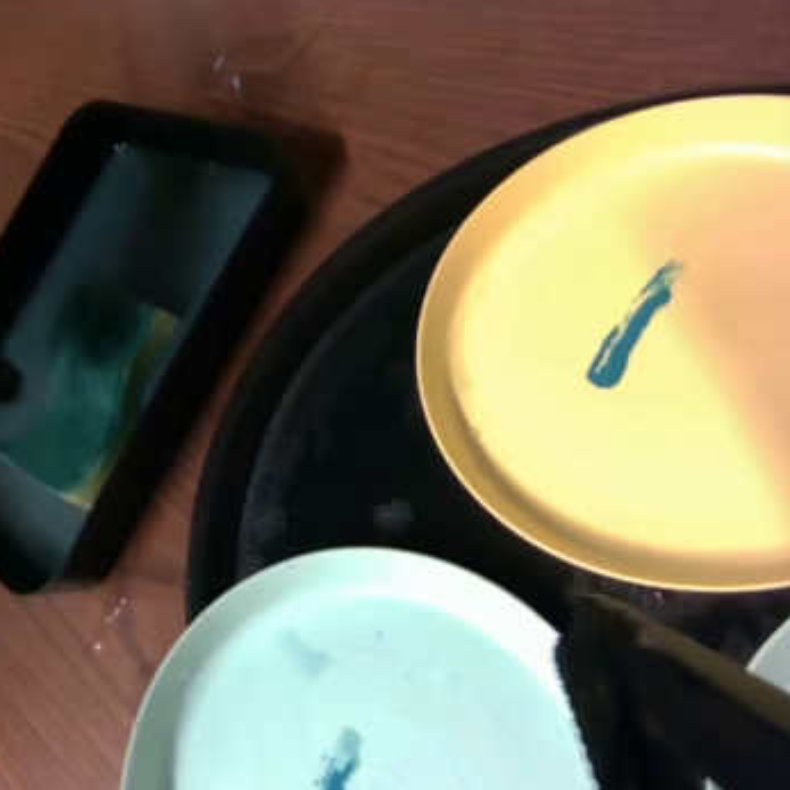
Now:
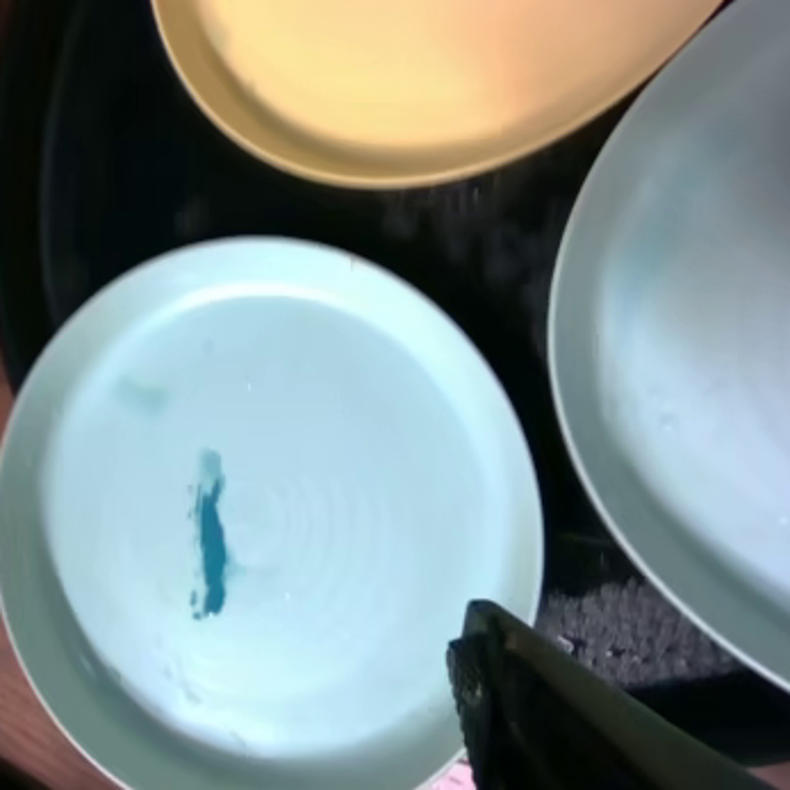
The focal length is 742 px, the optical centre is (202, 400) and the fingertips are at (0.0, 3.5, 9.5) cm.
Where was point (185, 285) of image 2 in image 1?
[371, 577]
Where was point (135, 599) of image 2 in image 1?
out of view
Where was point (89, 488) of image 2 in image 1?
[229, 720]
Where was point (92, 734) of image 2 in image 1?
out of view
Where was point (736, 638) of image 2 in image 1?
out of view
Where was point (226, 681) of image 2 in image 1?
out of view
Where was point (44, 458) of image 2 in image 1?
[198, 676]
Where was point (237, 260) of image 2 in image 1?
[424, 574]
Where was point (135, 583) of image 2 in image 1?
out of view
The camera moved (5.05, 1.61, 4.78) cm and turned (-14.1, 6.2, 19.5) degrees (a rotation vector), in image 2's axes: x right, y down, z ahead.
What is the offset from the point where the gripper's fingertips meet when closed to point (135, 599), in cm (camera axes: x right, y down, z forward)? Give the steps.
Same point in image 1: out of view, so can't triangulate
Estimated depth ≈ 27.3 cm
Right of the camera = (x − centre x) × depth ÷ focal length = (135 − 202) × 27.3 ÷ 742 = -2.5 cm
Down from the camera = (y − centre y) × depth ÷ focal length = (599 − 400) × 27.3 ÷ 742 = 7.3 cm
From the fingertips = (right, down, depth) − fingertips = (-2.5, 7.3, 27.3) − (0.0, 3.5, 9.5) = (-2.5, 3.8, 17.8) cm
Would closing now pinch that exact spot? no
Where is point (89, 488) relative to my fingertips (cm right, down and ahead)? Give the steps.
Same point in image 1: (229, 720)
Lens distortion: small
With the camera's turn undone = (229, 720) rotated by (14.1, -6.2, -19.5) degrees = (219, 511)
Parallax in x = 219 − 89 = 130 px
Pixels from centre = 219 − 202 = 17 px
Depth = (focal length × move right − pixels from centre × move ahead) ÷ parallax = (742 × 5.05 − 17 × 4.78) ÷ 130 = (3747.1 − 81.26) ÷ 130 = 3665.84 ÷ 130 = 28.2 cm
Right of the camera = (x − centre x) × depth ÷ focal length = (89 − 202) × 28.2 ÷ 742 = -4.3 cm
Down from the camera = (y − centre y) × depth ÷ focal length = (488 − 400) × 28.2 ÷ 742 = 3.3 cm
From the fingertips = (right, down, depth) − fingertips = (-4.3, 3.3, 28.2) − (0.0, 3.5, 9.5) = (-4.3, -0.2, 18.7) cm
Would closing now pinch that exact spot? no
